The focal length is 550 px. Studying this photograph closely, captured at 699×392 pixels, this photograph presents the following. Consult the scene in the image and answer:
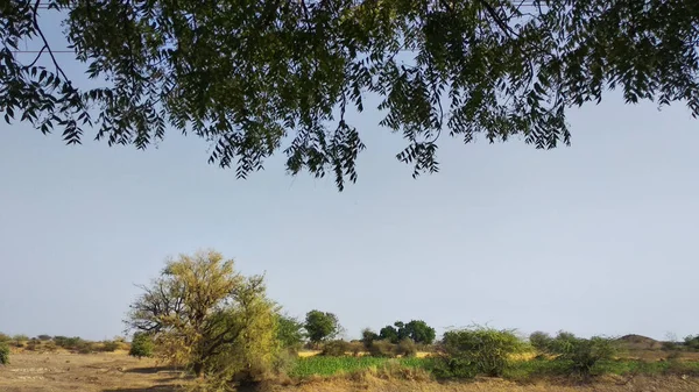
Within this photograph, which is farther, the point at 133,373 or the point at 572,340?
the point at 133,373

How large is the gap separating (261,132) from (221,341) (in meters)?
21.6

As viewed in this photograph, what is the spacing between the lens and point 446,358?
29.7 meters

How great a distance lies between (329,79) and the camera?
188 inches

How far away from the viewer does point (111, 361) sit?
4684 cm

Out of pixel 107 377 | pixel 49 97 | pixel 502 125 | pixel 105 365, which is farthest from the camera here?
pixel 105 365

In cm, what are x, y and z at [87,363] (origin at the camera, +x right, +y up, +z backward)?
(-2052, -1316, -4284)

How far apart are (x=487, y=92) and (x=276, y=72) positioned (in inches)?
76.8

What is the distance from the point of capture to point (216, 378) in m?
24.1

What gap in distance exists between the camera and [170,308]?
79.7 feet

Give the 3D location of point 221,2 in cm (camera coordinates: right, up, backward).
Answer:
(-100, 151, -427)

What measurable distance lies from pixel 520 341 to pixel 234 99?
27.9 m

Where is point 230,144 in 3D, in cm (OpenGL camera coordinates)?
(-104, 44, -473)

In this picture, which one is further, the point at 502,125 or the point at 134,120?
the point at 502,125

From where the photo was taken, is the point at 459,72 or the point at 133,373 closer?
the point at 459,72

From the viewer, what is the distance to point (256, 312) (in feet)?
82.5

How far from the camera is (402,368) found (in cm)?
2952

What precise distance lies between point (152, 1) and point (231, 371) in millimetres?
22950

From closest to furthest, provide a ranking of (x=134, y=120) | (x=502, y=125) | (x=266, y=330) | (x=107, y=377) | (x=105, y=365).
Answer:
1. (x=134, y=120)
2. (x=502, y=125)
3. (x=266, y=330)
4. (x=107, y=377)
5. (x=105, y=365)

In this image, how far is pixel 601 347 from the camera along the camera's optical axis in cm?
2750

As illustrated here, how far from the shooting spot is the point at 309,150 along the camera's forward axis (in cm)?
491

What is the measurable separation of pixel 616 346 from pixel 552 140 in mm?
27614

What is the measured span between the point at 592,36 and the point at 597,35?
0.21ft
